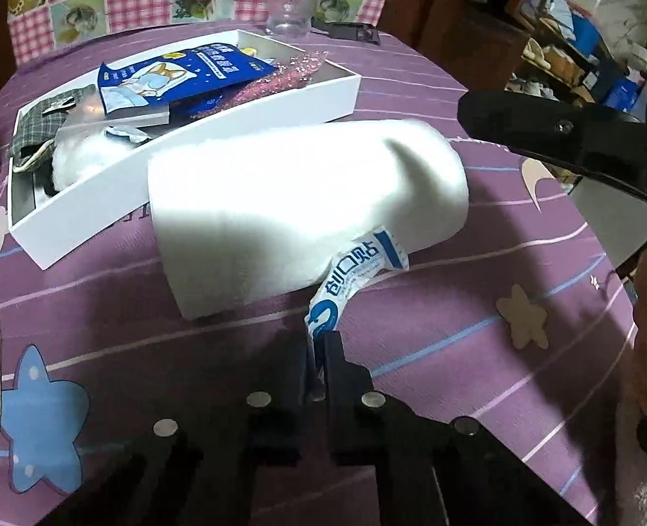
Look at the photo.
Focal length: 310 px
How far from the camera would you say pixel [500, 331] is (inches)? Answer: 6.0 inches
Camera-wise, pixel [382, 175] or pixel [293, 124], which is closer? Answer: pixel [382, 175]
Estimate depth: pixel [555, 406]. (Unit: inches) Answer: 5.1 inches
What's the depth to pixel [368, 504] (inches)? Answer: 3.8 inches
